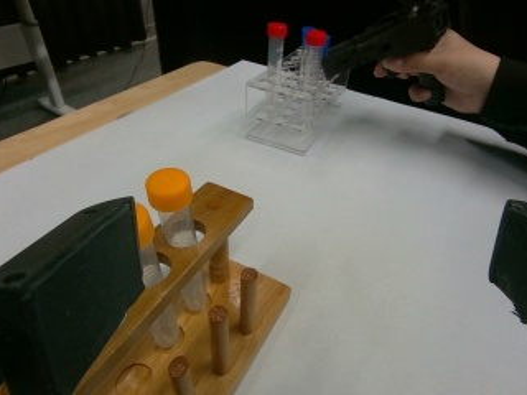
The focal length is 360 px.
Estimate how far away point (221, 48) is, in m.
1.393
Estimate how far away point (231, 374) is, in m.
0.210
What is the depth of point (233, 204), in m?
0.220
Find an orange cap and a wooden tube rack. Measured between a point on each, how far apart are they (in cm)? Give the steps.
Orange cap: at (168, 185), depth ≈ 16.7 cm
Wooden tube rack: at (132, 369), depth ≈ 20.9 cm
Difference across the image ≈ 11.2 cm
Depth difference = 20.9 - 16.7 = 4.2 cm
Total distance = √(difference across the image² + depth difference²) = √(11.2² + 4.2²) = 12.0 cm
